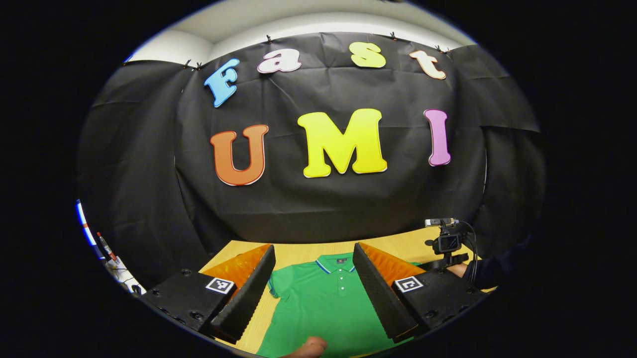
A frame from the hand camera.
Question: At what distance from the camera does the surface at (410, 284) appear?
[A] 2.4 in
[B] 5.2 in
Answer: [A]

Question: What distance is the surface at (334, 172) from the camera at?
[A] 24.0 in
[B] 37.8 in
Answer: [A]

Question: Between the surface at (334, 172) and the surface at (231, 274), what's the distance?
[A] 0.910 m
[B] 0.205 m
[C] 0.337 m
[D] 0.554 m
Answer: [D]

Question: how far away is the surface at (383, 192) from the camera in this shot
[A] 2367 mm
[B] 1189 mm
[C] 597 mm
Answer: [C]

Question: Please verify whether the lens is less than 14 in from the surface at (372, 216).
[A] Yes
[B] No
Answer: [B]

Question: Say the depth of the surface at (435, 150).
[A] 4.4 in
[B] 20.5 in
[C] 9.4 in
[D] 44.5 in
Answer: [B]

